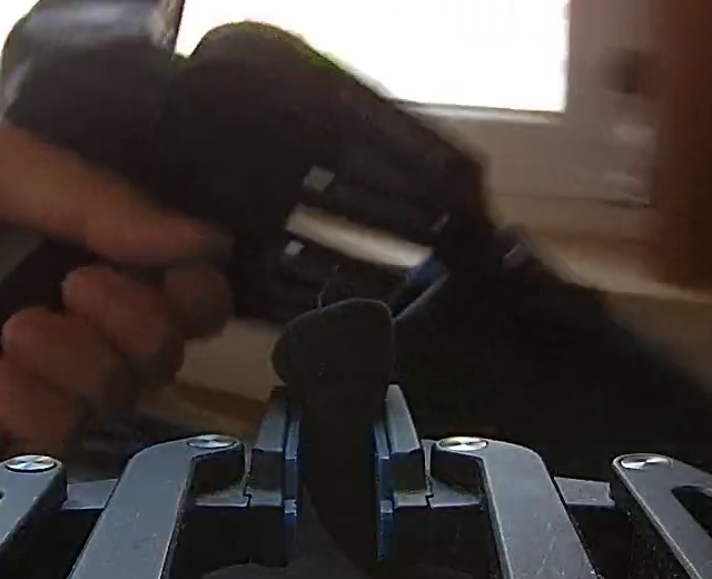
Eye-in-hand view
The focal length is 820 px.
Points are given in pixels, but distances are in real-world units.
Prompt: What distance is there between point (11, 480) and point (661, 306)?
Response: 0.402 metres

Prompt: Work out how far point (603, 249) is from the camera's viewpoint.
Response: 0.501 metres

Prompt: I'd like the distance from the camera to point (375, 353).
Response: 0.114 metres

